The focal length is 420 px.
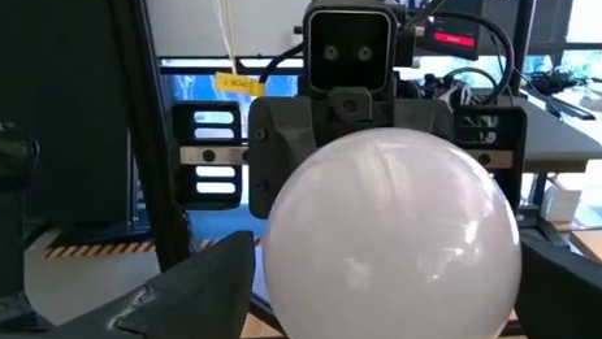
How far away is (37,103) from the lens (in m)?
2.569

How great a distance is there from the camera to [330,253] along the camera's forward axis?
8.3cm

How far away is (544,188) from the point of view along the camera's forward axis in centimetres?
248.9

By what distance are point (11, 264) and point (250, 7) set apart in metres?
2.618

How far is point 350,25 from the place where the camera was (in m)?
0.216

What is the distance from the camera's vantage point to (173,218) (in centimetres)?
53.1

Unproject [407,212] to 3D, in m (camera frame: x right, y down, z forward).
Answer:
(0.021, 0.008, 0.081)

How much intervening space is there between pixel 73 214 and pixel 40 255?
304mm

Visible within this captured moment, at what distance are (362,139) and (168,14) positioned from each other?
127.84 inches

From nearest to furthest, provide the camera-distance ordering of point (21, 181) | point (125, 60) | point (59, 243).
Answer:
point (125, 60) < point (21, 181) < point (59, 243)

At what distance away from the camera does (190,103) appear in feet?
0.724

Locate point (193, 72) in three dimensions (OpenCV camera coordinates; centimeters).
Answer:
(-77.6, -71.2, 316.3)

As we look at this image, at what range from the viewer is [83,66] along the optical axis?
7.944ft

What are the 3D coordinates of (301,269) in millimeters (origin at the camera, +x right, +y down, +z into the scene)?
(0, 20, 86)

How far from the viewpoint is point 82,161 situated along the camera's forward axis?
103.80 inches

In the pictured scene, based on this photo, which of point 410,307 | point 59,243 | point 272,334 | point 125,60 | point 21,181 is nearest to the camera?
point 410,307

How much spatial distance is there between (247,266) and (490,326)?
5.5 cm

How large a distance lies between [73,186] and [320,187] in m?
2.977

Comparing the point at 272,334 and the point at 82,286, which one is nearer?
the point at 272,334

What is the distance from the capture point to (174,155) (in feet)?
0.720

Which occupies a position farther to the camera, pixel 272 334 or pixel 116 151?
pixel 116 151

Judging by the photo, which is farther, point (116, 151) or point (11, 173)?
point (116, 151)

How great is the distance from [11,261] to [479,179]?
651 mm
